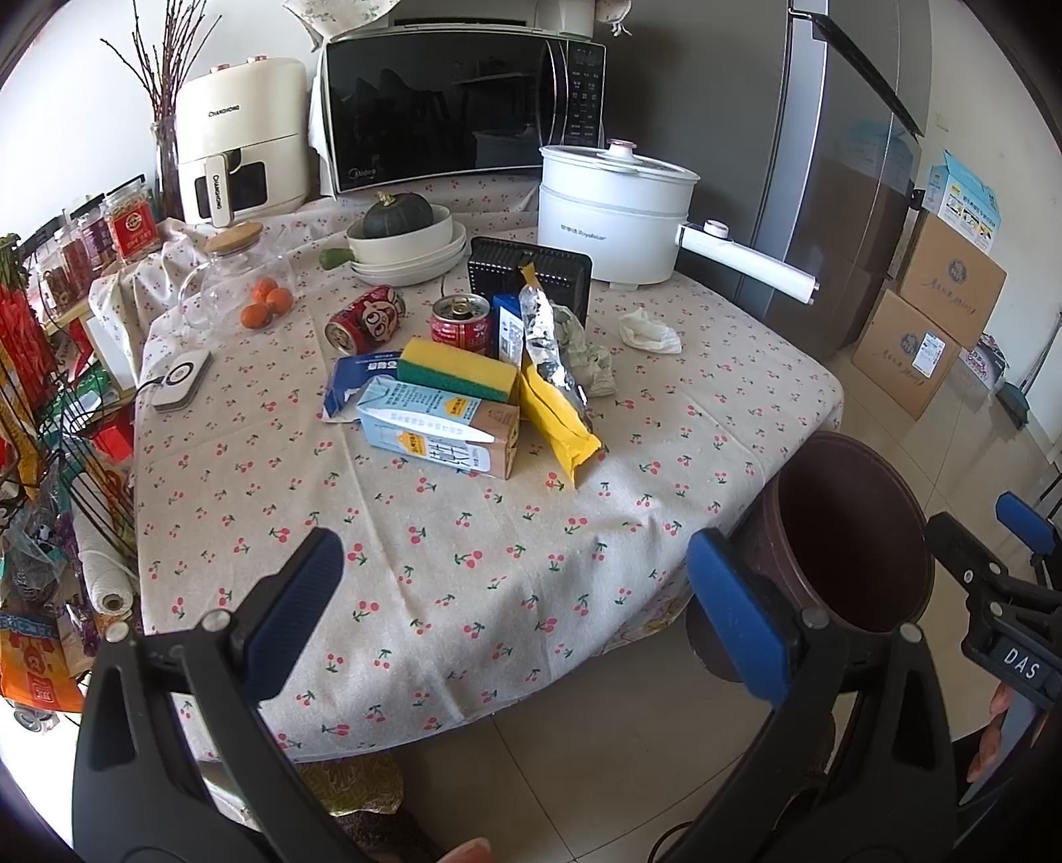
Suppose the yellow-green sponge at pixel <429, 364> and the white remote at pixel <174, 393> trade spots. Would the yellow-green sponge at pixel <429, 364> then be the one farther right in the image?
No.

If a robot used the red can at pixel <370, 318>'s position as its estimate of where the white remote at pixel <174, 393> is, which way would that estimate be off in the image, left or right?
Right.

